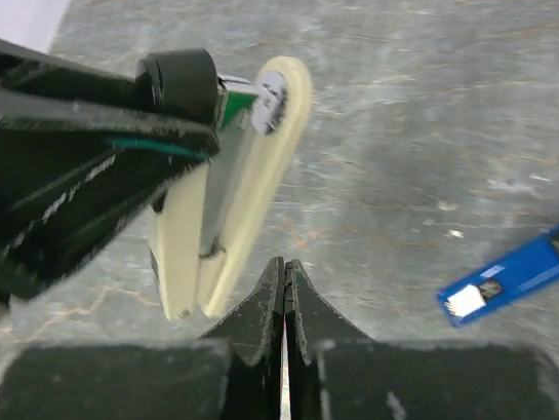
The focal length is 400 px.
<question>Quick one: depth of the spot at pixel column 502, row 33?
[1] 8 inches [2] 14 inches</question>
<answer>[2] 14 inches</answer>
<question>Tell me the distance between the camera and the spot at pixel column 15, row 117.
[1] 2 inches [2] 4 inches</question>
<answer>[2] 4 inches</answer>
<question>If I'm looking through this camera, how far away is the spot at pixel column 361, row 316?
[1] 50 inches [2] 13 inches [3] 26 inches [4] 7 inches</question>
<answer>[2] 13 inches</answer>
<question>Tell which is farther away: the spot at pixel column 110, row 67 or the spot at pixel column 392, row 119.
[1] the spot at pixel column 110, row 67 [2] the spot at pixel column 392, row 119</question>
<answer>[1] the spot at pixel column 110, row 67</answer>
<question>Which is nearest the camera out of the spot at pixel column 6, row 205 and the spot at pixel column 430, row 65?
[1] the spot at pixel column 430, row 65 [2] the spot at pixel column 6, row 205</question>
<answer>[2] the spot at pixel column 6, row 205</answer>
